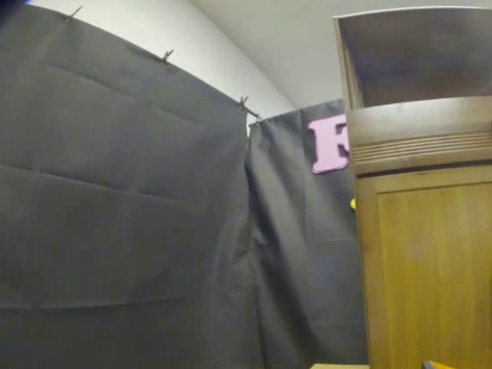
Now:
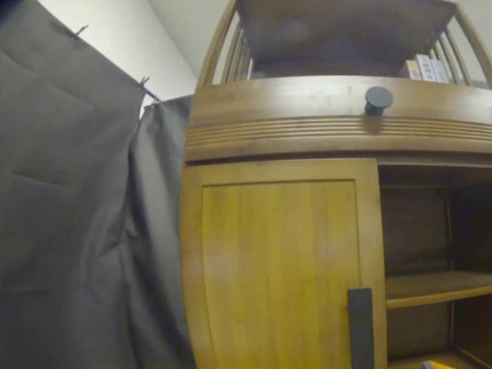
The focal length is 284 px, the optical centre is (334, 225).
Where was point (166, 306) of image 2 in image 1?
[297, 307]
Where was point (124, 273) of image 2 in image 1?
[254, 278]
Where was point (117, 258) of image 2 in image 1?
[247, 265]
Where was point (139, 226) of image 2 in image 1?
[267, 235]
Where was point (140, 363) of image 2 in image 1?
[266, 359]
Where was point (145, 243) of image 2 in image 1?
[277, 250]
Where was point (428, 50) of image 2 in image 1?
out of view
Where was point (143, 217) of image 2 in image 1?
[270, 226]
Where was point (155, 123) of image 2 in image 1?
[265, 139]
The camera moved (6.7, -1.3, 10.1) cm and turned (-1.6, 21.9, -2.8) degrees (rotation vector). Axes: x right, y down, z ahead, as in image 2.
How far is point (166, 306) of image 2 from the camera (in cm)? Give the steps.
In image 1: (297, 307)
Lens distortion: too large to triangulate
Estimated depth ≈ 106.0 cm
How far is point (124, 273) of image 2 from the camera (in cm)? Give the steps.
In image 1: (254, 278)
Lens distortion: too large to triangulate
Estimated depth ≈ 98.3 cm
